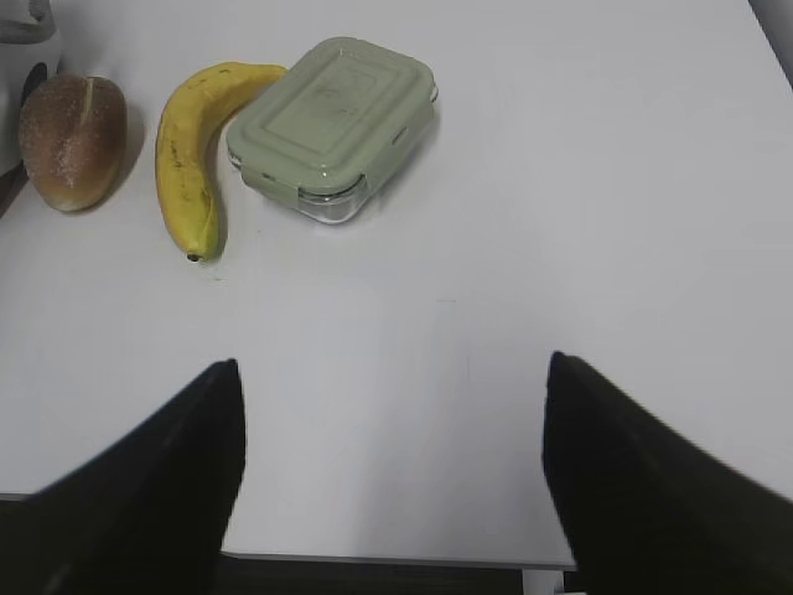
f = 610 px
Input: Q: in the gripper's frame, how should the end effector translate to align with the banana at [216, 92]?
Output: left: 12.8 centimetres, up: 0.7 centimetres
Input: side-to-side offset of the bread at [72, 118] from fingertips
Output: left: 21.1 centimetres
Input: How far forward until the jaws are level with the bread at [72, 118]?
Output: about 32.8 centimetres
Input: How far away does the banana sit from the point where this was shot?
Output: about 46.6 centimetres
